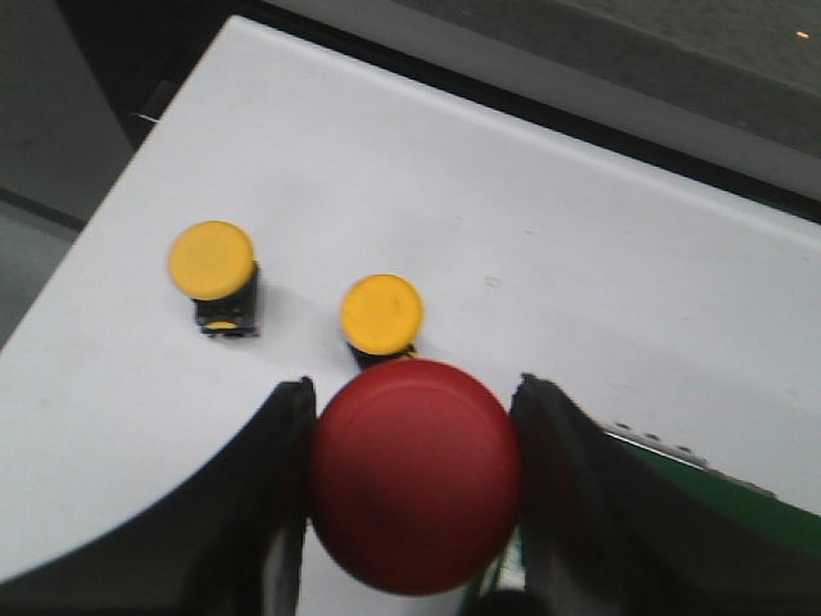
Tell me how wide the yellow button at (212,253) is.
3.7 cm

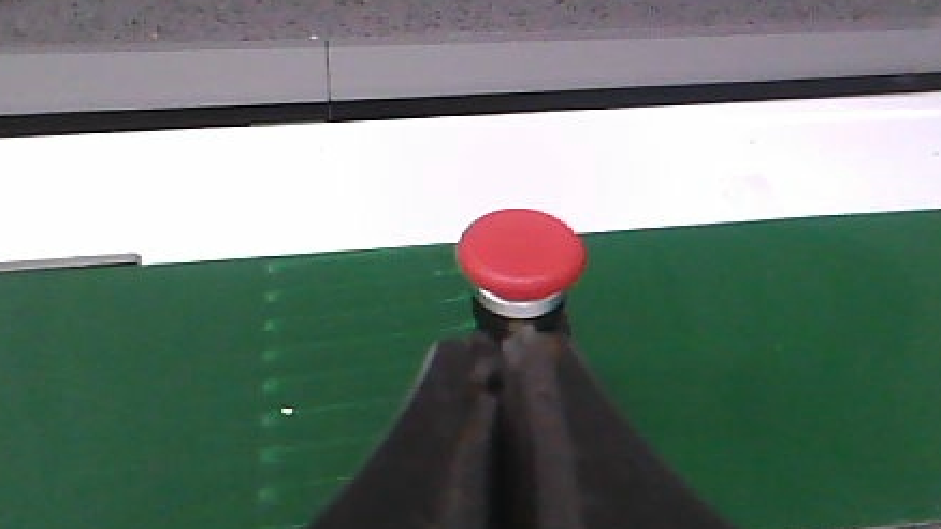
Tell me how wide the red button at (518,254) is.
4.3 cm

